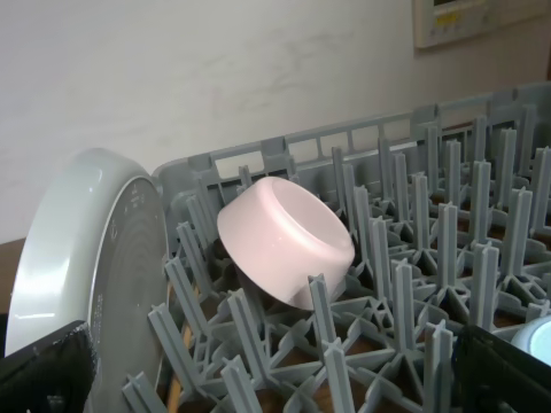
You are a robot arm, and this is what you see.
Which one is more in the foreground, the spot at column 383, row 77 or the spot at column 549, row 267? the spot at column 549, row 267
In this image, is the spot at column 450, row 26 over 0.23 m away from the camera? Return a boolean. true
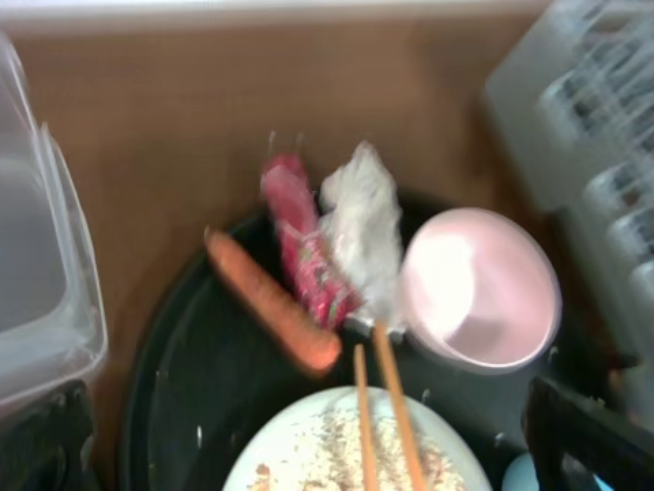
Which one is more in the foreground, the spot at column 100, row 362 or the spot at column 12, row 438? the spot at column 12, row 438
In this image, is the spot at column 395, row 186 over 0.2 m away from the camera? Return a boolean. true
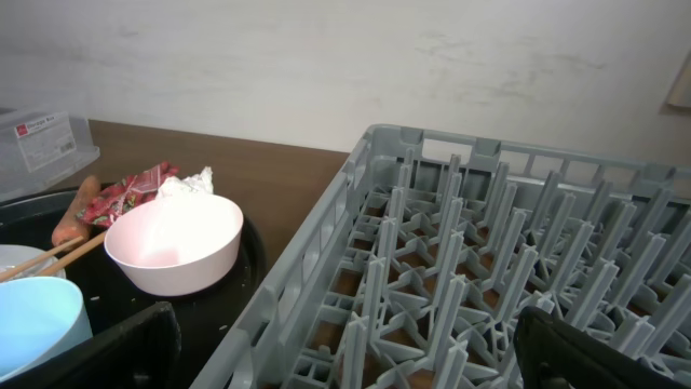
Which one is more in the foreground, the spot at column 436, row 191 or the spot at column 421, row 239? the spot at column 421, row 239
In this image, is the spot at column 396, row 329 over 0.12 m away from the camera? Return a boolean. true
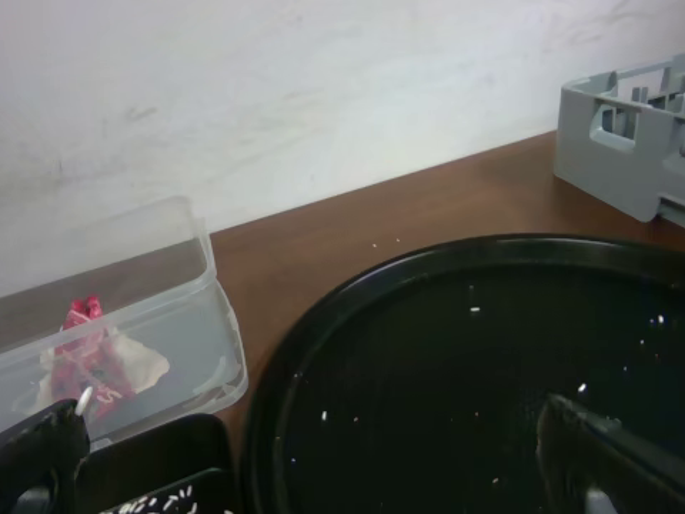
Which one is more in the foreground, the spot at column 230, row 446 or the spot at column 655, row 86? the spot at column 230, row 446
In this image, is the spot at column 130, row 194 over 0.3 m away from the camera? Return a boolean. true
